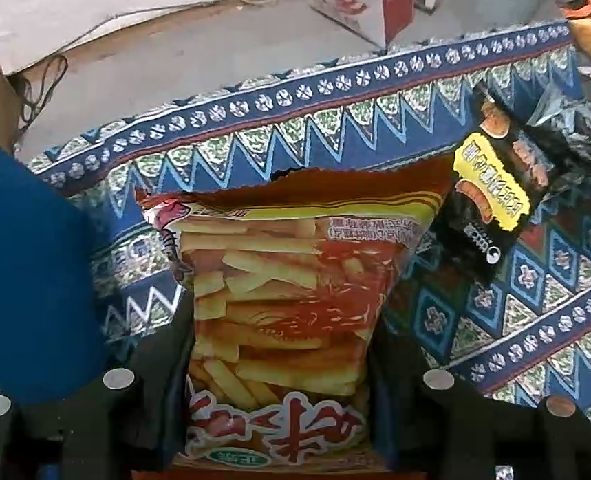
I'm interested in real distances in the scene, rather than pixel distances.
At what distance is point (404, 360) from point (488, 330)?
7.13 inches

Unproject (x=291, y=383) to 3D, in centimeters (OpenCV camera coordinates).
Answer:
(-0.1, 2.8, 8.0)

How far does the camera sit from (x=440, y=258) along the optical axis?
25.1 cm

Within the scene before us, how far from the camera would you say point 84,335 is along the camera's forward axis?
0.687 ft

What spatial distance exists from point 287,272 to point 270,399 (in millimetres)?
26

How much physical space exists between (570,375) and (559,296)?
0.054 m

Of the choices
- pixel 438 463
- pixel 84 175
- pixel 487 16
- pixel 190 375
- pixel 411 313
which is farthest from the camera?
pixel 487 16

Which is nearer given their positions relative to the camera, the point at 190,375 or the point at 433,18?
the point at 190,375

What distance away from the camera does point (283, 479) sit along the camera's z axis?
0.090 metres

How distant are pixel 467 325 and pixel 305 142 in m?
0.153

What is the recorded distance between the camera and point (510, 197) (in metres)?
0.235

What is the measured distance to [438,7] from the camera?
76.7cm

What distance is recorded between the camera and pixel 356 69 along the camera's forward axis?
0.267 metres

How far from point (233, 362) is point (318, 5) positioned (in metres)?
0.812

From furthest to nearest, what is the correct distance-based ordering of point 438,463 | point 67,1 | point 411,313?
point 67,1
point 411,313
point 438,463

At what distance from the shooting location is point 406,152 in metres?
0.268

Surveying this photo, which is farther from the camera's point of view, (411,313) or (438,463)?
(411,313)

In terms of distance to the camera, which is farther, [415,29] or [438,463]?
[415,29]

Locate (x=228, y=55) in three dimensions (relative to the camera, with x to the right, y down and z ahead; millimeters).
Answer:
(-128, -356, 755)

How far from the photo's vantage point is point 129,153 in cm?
25.2

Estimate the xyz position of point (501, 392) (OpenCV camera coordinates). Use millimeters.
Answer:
(125, 96, 224)

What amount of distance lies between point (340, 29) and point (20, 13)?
65.8 cm

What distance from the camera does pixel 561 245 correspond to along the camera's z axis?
9.98 inches
